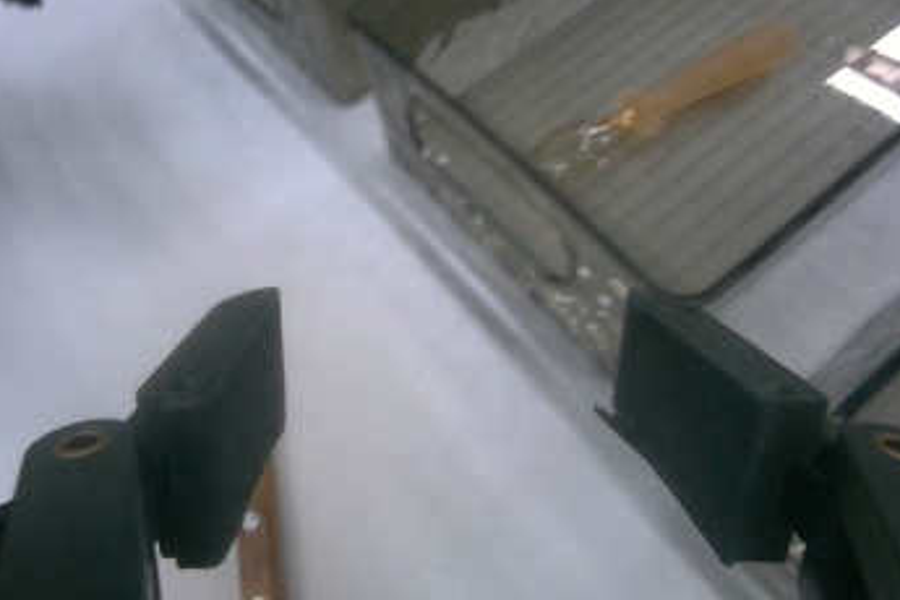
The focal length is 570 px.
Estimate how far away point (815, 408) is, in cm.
6.5
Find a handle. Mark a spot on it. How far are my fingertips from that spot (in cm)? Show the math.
Where the fingertips would meet: pixel (443, 331), depth ≈ 11.2 cm
Handle: pixel (750, 56), depth ≈ 23.7 cm
Forward = object depth − fingertip depth = 23.7 − 11.2 = 12.5 cm
Right of the fingertips ≈ 14.0 cm
Down from the fingertips ≈ -10.7 cm
Straight-line distance = √(forward² + right² + down²) = √(12.5² + 14.0² + (-10.7)²) = 21.6 cm
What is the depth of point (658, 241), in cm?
22.5
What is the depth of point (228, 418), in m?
0.073
